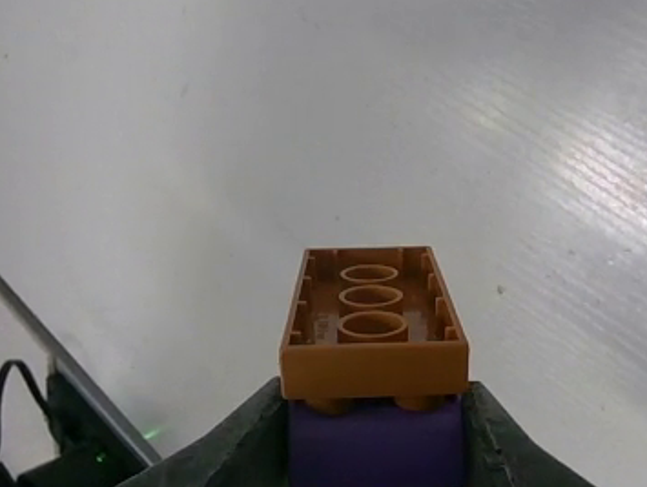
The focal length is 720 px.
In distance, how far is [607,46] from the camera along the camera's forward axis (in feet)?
0.69

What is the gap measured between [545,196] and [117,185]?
0.30 meters

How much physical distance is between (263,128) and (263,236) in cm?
5.4

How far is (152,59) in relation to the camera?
1.295 feet

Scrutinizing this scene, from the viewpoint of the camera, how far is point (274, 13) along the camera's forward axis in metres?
0.32

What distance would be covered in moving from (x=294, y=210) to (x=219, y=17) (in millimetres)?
94

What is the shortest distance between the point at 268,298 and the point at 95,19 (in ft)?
0.62

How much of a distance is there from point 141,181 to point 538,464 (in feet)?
1.23

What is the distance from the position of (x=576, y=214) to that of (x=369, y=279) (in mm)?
97

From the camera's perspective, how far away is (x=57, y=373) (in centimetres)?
60.1

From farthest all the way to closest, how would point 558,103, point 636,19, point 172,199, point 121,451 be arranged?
point 121,451
point 172,199
point 558,103
point 636,19

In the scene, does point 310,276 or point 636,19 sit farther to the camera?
point 636,19

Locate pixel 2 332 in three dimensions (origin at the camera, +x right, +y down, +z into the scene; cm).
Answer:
(-28.7, 8.2, 67.5)

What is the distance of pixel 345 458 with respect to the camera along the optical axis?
127 millimetres

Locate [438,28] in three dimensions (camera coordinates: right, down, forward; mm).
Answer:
(41, -75, 255)

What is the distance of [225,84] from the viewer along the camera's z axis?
354mm

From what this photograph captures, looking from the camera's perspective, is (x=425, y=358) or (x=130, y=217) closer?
(x=425, y=358)

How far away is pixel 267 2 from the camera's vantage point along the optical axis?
0.32 metres

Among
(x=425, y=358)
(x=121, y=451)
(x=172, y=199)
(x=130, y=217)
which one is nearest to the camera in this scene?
(x=425, y=358)

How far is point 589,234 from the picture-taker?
0.23 m

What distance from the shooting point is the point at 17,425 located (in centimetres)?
72.6

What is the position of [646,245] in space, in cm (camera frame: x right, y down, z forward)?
(10.1, 0.0, 21.5)

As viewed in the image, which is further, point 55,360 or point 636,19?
point 55,360
